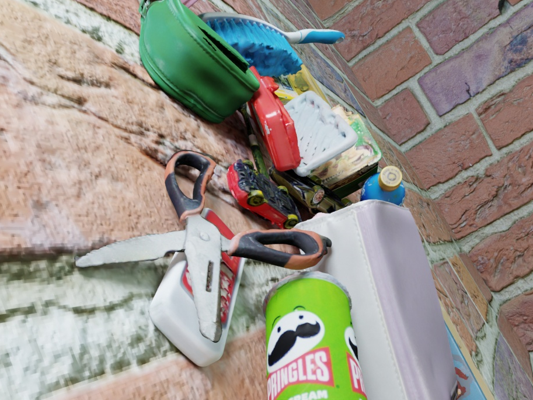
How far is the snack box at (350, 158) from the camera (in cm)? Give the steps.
Opposite edges: (358, 114), (316, 181)
Real span across the line of sight ≈ 12.1 cm
Span in pixels = √((358 - 316)² + (181 - 114)²) = 79 px
Focal length ≈ 540 px
Depth = focal length × real span / span in pixels = 540 × 12.1 / 79 = 82.7 cm
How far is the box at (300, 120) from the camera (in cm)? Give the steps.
Opposite edges: (250, 68), (340, 153)
Real span across the line of sight ≈ 14.9 cm
Span in pixels = √((340 - 250)² + (153 - 68)²) = 124 px
Depth = focal length × real span / span in pixels = 540 × 14.9 / 124 = 64.9 cm
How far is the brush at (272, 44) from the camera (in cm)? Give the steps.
Opposite edges: (199, 16), (343, 40)
Real span across the line of sight ≈ 21.4 cm
Span in pixels = √((343 - 199)² + (40 - 16)²) = 146 px
Depth = focal length × real span / span in pixels = 540 × 21.4 / 146 = 79.2 cm
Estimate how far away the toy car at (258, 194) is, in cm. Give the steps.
Opposite edges: (228, 169), (300, 221)
Real span across the line of sight ≈ 9.1 cm
Span in pixels = √((300 - 228)² + (221 - 169)²) = 89 px
Depth = focal length × real span / span in pixels = 540 × 9.1 / 89 = 55.2 cm
